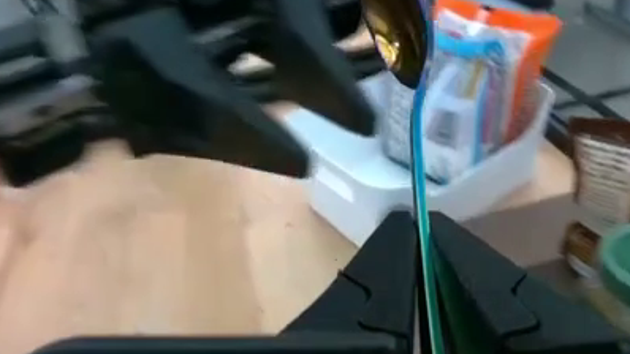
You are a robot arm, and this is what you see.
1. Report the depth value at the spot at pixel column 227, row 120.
17.7 cm.
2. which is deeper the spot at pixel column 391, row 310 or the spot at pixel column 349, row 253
The spot at pixel column 349, row 253.
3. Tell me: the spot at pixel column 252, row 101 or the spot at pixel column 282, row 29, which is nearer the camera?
The spot at pixel column 252, row 101.
